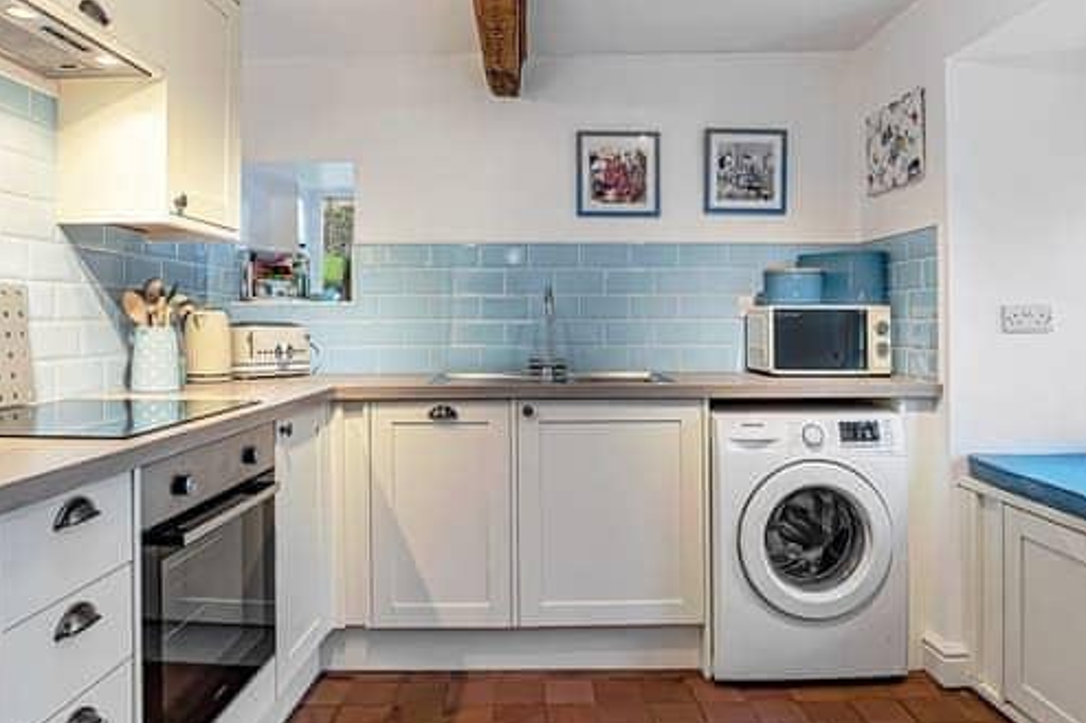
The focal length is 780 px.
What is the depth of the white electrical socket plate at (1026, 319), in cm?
243.4
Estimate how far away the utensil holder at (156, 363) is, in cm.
231.2
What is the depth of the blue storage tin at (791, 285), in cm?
290.8
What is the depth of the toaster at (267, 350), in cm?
277.9
